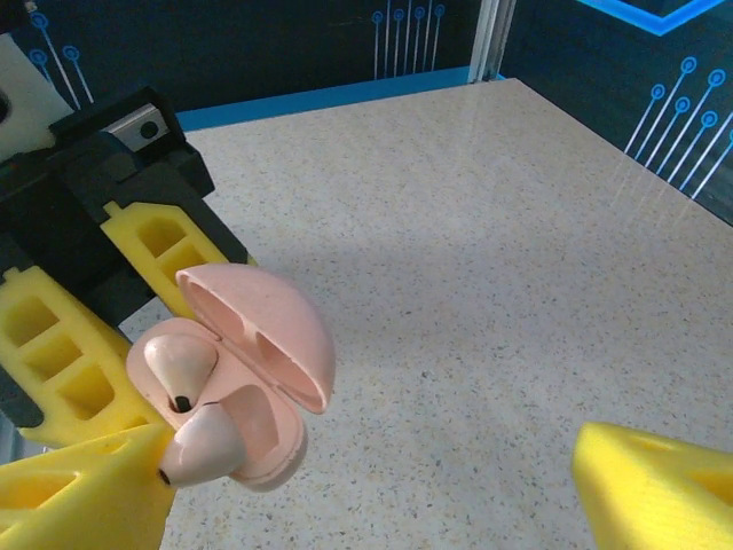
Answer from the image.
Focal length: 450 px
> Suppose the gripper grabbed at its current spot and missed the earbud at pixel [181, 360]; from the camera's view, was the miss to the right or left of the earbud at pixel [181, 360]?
Right
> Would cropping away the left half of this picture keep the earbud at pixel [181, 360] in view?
No
